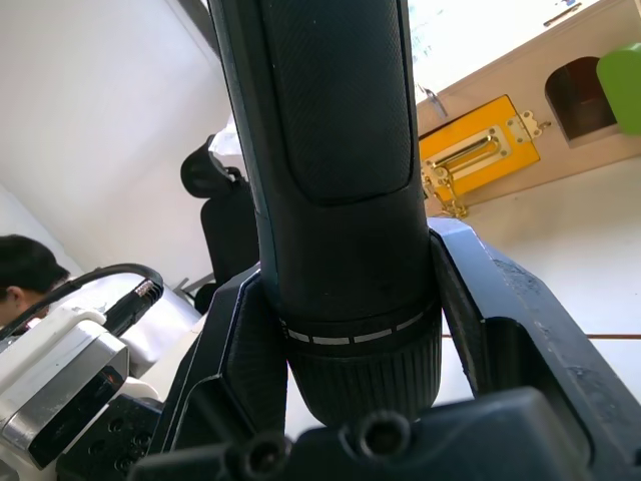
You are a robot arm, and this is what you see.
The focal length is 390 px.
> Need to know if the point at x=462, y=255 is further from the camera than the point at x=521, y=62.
Nope.
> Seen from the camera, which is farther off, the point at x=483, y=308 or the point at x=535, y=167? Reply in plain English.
Measured from the camera, the farther of the point at x=483, y=308 and the point at x=535, y=167 is the point at x=535, y=167.
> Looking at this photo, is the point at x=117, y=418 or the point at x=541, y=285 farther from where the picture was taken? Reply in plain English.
Between the point at x=117, y=418 and the point at x=541, y=285, the object deeper in the scene is the point at x=117, y=418.
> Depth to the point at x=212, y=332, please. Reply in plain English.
The z-distance from the camera to the point at x=212, y=332 is 7.0 centimetres.
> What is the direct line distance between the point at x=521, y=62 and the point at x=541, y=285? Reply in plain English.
The direct distance between the point at x=521, y=62 and the point at x=541, y=285 works out to 30.6 centimetres.
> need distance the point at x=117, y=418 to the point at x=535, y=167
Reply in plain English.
Measured in 3D, the distance from the point at x=117, y=418 to the point at x=535, y=167 is 37.9 centimetres.
